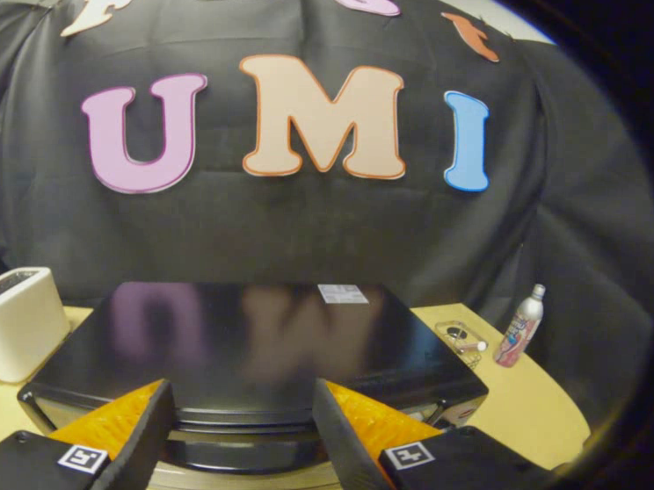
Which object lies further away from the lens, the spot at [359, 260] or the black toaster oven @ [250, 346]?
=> the spot at [359, 260]
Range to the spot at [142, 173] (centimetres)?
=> 49.4 centimetres
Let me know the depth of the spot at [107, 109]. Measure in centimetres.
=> 42.5 centimetres
